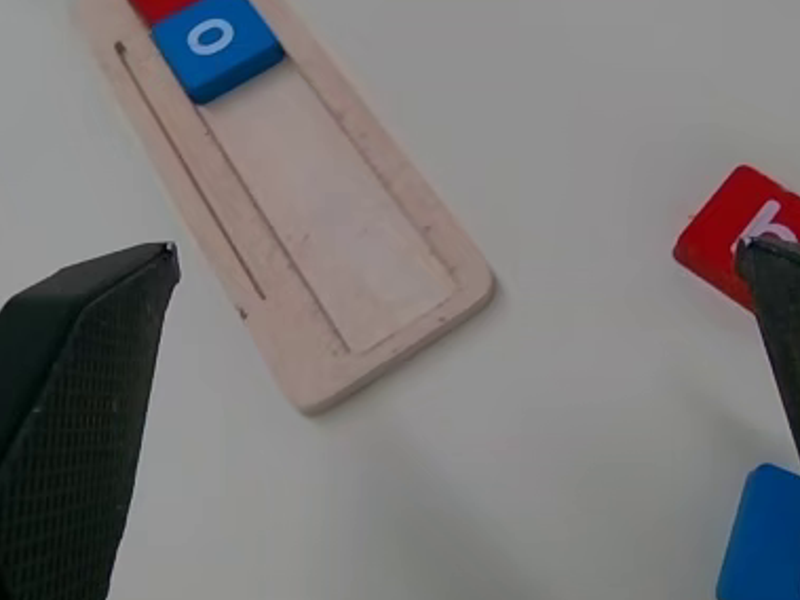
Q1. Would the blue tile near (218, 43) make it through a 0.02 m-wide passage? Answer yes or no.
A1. no

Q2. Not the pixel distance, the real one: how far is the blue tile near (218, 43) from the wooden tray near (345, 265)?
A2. Around 8.2 cm.

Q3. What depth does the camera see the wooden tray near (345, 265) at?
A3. It's roughly 21.7 cm from the lens.

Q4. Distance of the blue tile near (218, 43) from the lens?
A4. 25.0 cm or so.

